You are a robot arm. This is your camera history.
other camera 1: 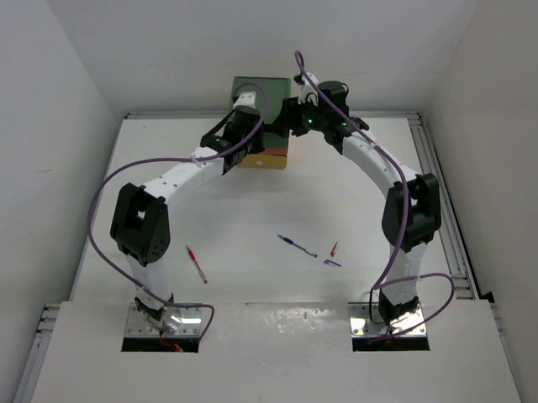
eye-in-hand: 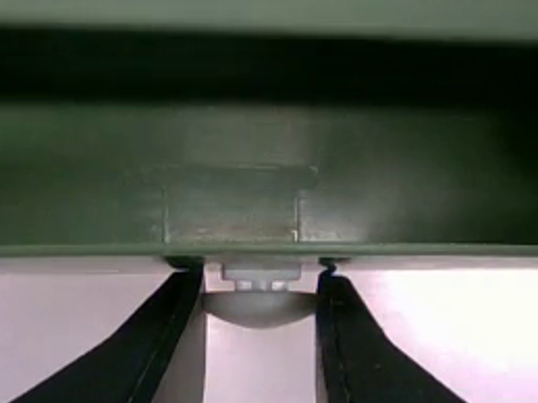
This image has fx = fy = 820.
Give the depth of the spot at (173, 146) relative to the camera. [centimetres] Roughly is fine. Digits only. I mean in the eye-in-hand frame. 18
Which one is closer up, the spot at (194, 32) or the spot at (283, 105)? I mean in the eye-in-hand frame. spot at (194, 32)
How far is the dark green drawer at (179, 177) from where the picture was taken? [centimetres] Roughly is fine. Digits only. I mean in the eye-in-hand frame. 18
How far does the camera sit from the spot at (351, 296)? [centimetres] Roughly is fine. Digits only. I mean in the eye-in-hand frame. 13
